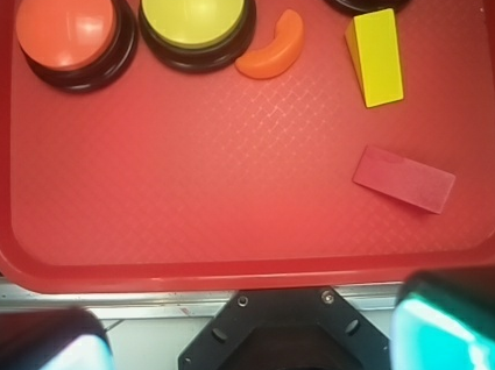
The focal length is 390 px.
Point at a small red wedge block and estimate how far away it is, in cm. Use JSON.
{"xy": [403, 178], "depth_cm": 29.3}
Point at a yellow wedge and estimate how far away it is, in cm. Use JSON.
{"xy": [376, 56], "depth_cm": 29.5}
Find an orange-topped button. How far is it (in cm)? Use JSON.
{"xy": [70, 21], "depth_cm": 27.6}
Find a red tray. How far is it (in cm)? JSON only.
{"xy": [195, 211], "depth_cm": 30.3}
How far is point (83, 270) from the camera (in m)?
0.296
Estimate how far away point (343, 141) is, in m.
0.307
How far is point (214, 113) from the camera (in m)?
0.307
